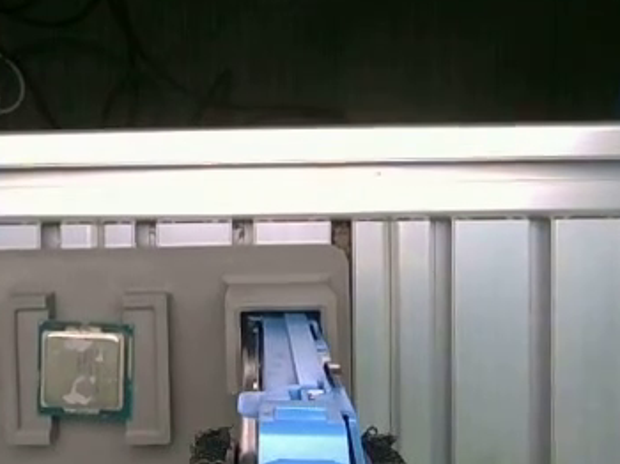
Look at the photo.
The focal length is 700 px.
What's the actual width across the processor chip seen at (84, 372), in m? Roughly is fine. Something like 0.04 m.
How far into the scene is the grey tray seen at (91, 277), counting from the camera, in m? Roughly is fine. The camera is 0.28 m from the grey tray seen at (91, 277).
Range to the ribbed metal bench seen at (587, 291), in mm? Estimated at 279 mm.
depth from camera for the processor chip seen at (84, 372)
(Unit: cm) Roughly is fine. It's roughly 27 cm from the lens.
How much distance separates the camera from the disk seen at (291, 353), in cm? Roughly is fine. The depth is 20 cm.
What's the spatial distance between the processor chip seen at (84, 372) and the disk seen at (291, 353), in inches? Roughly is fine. I get 4 in.
